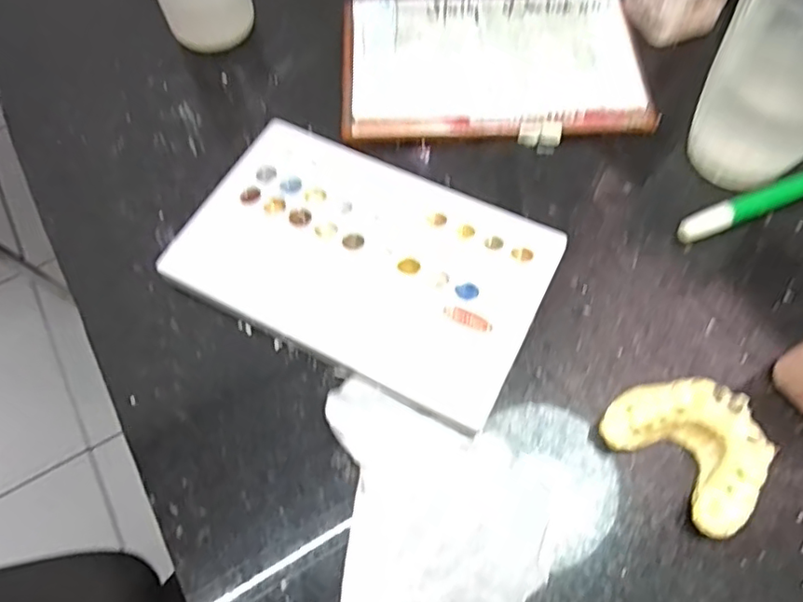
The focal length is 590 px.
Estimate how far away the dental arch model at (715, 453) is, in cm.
21.7
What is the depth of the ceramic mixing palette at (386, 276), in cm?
26.1
